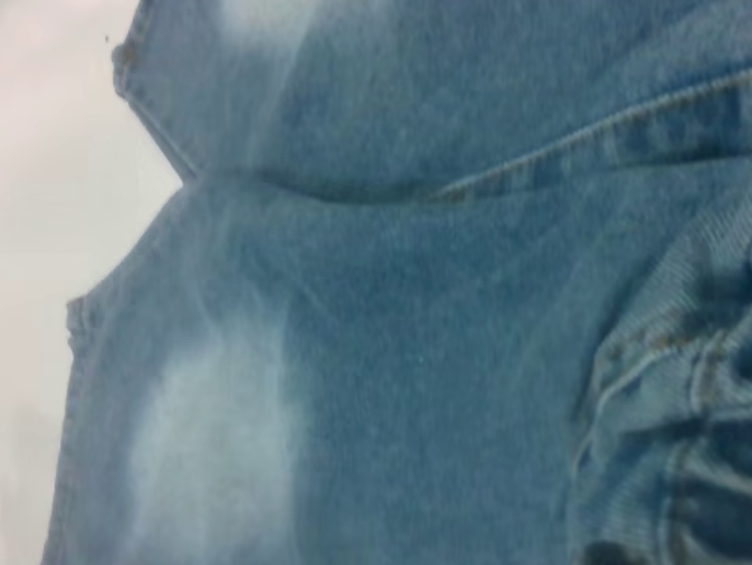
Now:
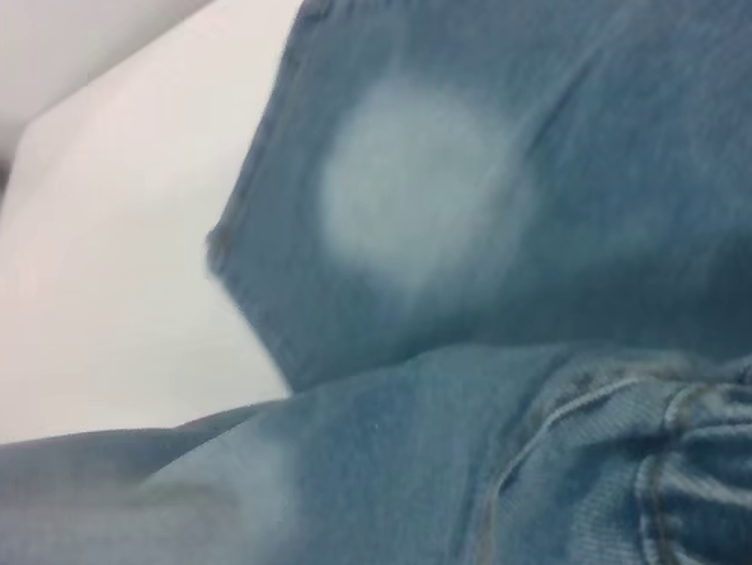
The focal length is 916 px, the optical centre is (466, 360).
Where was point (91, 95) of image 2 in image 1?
out of view
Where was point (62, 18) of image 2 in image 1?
out of view
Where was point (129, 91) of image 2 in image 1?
out of view
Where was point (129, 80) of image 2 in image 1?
out of view
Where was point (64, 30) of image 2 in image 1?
out of view
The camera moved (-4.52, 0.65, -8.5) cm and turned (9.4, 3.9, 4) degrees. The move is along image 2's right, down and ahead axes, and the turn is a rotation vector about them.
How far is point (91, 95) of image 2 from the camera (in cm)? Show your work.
Same point in image 1: out of view, so can't triangulate
Depth by eye: about 81.4 cm
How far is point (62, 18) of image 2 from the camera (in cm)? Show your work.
Same point in image 1: out of view, so can't triangulate
Depth by eye: about 77.6 cm
